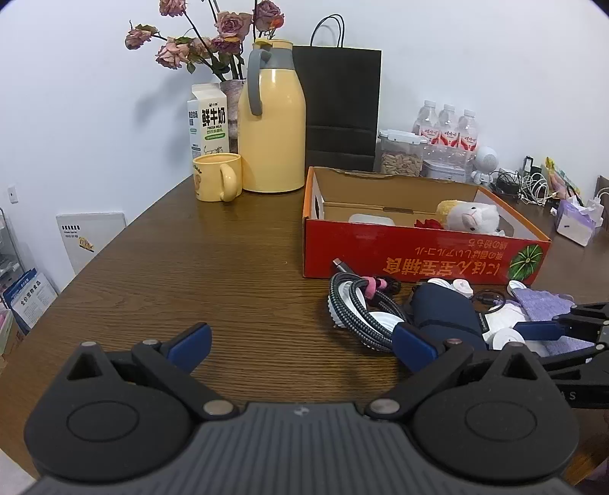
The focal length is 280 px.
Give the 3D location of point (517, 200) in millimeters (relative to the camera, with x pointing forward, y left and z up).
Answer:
(664, -644, 162)

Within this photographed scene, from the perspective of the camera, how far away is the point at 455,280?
299mm

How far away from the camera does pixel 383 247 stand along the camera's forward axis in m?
0.285

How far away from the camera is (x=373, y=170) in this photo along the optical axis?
0.684 metres

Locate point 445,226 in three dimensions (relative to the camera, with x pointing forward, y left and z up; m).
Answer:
(0.375, -0.206, 0.041)

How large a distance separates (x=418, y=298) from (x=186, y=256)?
0.283 meters

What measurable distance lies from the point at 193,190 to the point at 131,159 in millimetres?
418

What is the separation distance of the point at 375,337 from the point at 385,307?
2.17 inches

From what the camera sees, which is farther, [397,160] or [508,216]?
[397,160]

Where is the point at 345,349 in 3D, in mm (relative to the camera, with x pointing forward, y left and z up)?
(230, -37, -80)

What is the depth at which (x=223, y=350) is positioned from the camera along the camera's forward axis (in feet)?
0.735

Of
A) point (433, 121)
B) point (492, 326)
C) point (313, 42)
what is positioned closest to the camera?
point (492, 326)

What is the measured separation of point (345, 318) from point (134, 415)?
0.176 meters

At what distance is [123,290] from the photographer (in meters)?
0.282

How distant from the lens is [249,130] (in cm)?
49.8

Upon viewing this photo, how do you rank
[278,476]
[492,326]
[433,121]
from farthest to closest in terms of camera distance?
[433,121] → [492,326] → [278,476]

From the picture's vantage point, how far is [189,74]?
2.120 ft

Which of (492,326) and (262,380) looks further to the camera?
(492,326)

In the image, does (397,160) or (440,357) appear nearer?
(440,357)

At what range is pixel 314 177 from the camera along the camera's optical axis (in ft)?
1.425

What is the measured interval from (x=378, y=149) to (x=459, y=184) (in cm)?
25.8

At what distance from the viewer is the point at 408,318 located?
9.57 inches

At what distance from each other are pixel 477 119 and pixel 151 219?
2.895 ft
